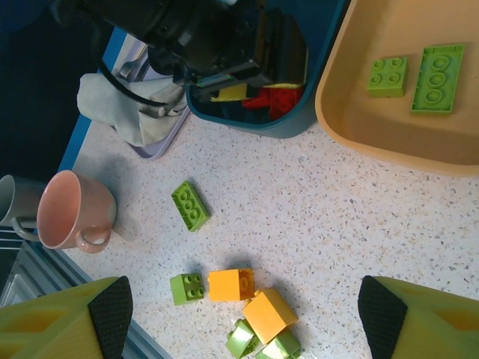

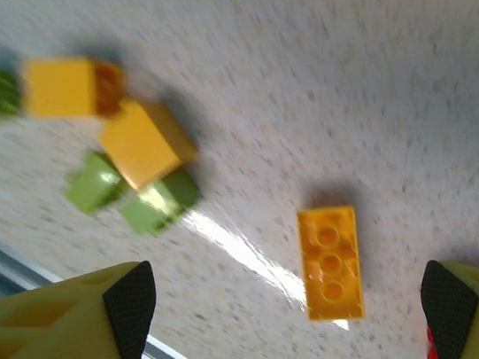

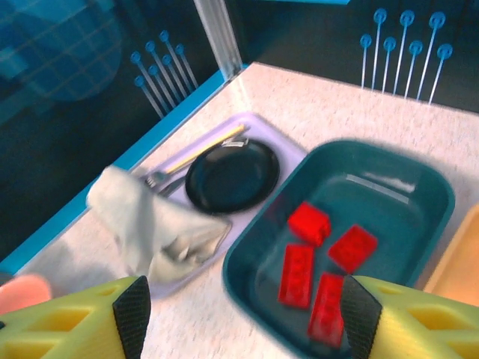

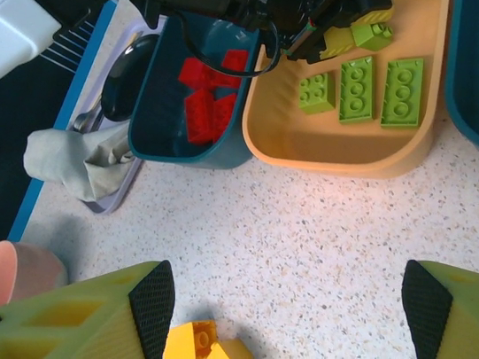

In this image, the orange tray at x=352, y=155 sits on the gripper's right.
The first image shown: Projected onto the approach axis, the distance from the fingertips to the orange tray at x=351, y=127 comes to 22.8 cm.
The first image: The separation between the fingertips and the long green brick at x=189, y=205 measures 30.5 cm.
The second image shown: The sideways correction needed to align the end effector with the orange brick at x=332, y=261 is 2.5 cm right.
